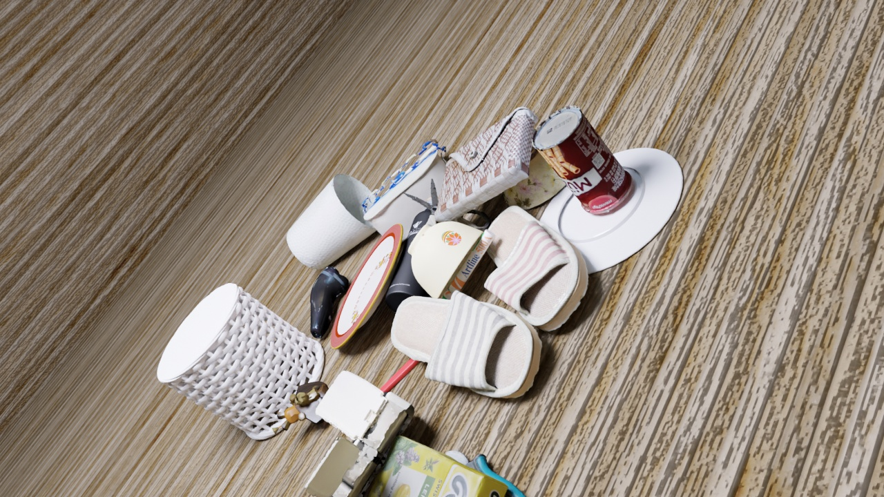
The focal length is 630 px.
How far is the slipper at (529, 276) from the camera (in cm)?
81.3
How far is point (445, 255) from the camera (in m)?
0.858
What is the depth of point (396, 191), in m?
1.127
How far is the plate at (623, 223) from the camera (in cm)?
80.9
